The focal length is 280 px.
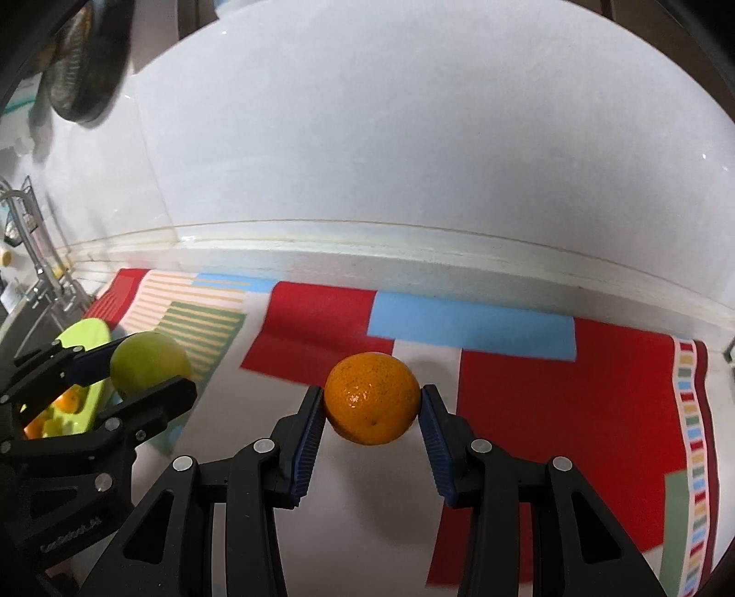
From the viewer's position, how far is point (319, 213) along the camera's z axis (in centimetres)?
20.6

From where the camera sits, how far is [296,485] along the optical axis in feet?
0.223

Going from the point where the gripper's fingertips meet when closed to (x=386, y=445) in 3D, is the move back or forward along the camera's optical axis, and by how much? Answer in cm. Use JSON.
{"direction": "forward", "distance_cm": 1.9}

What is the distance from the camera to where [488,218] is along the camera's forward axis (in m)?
0.176

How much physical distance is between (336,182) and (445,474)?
0.186 m

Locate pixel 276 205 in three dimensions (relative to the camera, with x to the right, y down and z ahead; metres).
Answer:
(-0.077, -0.089, 0.208)

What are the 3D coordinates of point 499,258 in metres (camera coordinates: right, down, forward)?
(0.092, -0.041, 0.188)

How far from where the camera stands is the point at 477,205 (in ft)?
0.564

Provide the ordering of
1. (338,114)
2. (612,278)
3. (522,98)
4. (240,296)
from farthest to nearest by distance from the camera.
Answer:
(240,296), (612,278), (338,114), (522,98)

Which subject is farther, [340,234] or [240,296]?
[240,296]

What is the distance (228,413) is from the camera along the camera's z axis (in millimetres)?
163

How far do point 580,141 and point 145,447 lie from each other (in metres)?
0.358

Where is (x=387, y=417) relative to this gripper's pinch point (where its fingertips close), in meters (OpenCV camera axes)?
(0.005, 0.001, -0.029)

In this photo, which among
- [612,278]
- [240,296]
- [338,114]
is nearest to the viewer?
[338,114]

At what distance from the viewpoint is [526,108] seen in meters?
0.114

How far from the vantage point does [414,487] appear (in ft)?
0.427

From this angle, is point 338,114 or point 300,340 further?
point 300,340

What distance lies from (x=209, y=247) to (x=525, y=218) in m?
0.274

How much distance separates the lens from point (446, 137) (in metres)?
0.144

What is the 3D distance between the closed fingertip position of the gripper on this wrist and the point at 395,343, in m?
0.068

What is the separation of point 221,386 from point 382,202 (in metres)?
0.174

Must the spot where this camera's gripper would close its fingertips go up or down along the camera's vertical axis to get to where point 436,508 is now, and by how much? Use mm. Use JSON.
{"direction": "down", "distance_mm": 64}

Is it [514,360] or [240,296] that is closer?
[514,360]

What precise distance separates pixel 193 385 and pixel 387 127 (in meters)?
0.180

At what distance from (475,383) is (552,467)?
0.109m

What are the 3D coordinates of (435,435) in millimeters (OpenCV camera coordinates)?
(22, 41, 89)

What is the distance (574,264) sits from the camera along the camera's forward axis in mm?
174
